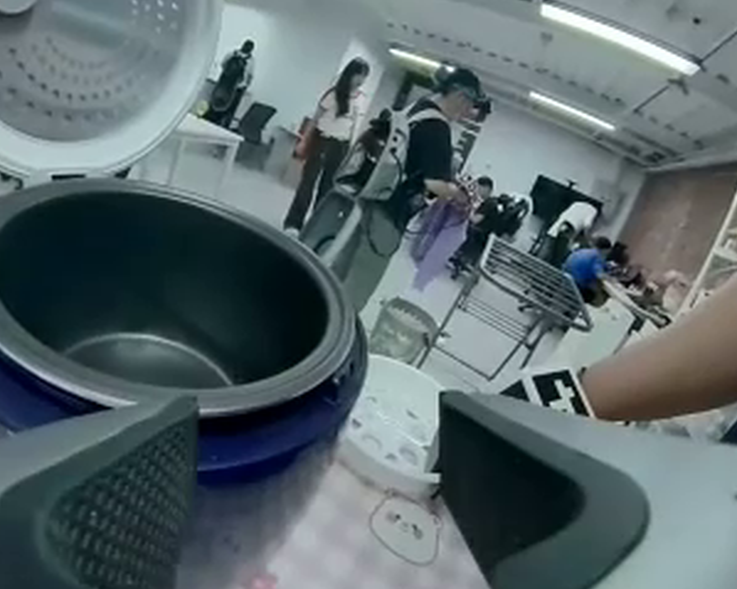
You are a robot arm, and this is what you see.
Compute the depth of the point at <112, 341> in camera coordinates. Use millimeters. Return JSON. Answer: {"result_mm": 295}
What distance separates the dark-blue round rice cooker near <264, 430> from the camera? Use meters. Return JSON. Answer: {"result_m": 0.155}
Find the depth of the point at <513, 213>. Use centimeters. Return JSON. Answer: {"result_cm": 432.1}
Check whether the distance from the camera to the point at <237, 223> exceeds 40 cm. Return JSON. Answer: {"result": false}
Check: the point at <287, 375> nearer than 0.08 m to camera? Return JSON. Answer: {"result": false}
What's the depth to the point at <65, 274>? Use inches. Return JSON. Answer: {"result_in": 9.2}
